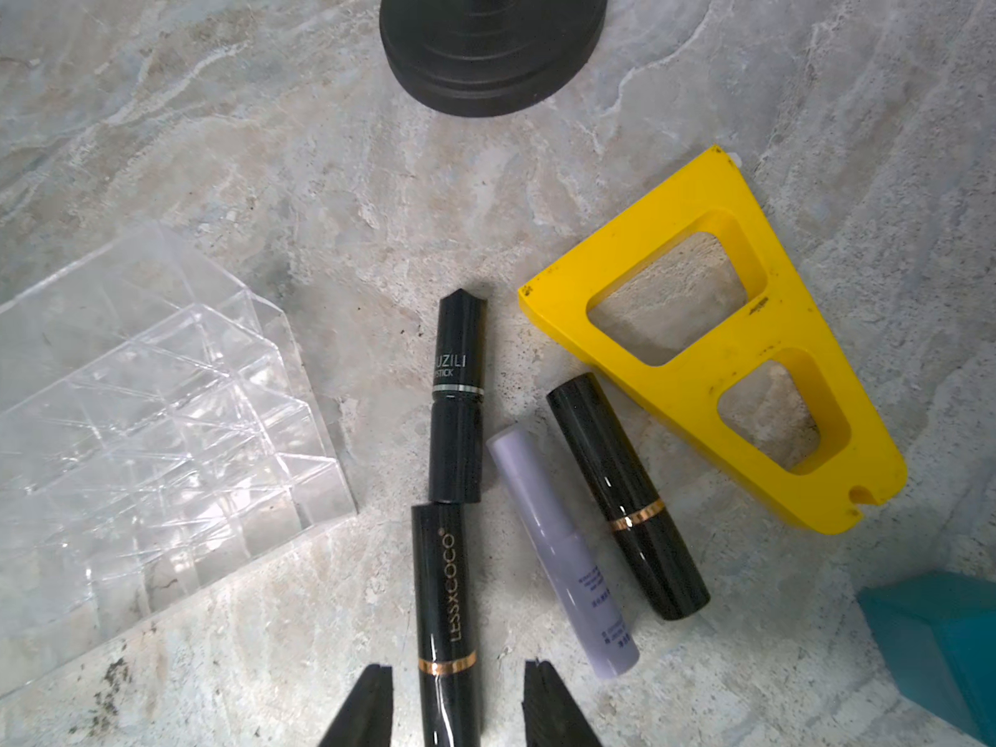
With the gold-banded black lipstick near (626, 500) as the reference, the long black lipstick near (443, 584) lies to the left in the picture.
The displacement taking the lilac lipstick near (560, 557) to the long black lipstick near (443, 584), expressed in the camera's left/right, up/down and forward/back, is 4.0 cm left, 0.9 cm down and 0.1 cm forward.
